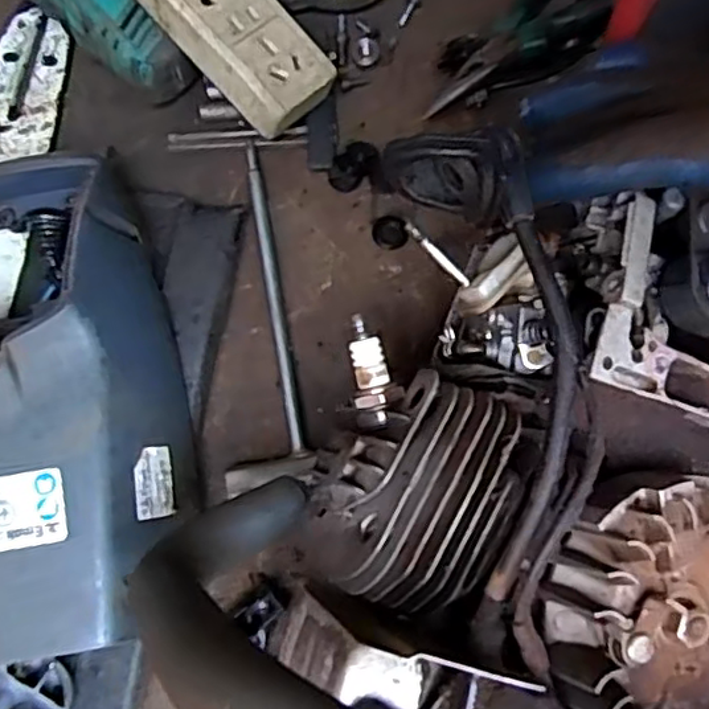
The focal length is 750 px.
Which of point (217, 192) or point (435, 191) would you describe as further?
point (217, 192)

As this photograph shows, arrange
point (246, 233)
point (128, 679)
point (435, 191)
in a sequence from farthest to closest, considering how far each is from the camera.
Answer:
point (246, 233) → point (128, 679) → point (435, 191)

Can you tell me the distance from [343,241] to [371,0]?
0.152m

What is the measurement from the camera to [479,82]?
1.431 feet

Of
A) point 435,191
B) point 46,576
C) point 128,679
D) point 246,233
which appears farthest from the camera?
point 246,233

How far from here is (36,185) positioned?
1.348 feet

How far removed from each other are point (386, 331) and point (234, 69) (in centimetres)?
15.8

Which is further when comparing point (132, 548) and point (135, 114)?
point (135, 114)

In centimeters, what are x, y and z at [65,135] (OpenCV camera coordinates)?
(-16.7, -12.6, 44.7)

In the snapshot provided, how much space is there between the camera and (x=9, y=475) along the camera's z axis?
0.312 metres

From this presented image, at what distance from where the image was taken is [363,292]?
423mm

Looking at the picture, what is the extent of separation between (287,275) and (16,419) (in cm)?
16.6

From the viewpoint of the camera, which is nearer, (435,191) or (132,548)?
(435,191)

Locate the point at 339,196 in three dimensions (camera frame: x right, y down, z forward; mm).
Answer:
(-9, -90, 441)

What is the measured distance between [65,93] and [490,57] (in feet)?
0.814

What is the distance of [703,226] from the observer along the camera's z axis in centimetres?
25.8

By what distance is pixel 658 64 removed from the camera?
11.22 inches

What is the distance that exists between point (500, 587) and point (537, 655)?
2.2 cm

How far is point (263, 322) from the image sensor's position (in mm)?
418

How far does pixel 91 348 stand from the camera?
0.327 m

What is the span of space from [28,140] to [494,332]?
1.024 ft

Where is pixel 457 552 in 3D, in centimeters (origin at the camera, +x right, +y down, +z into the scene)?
(3.2, 6.3, 23.4)

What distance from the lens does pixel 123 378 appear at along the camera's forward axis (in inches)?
13.25
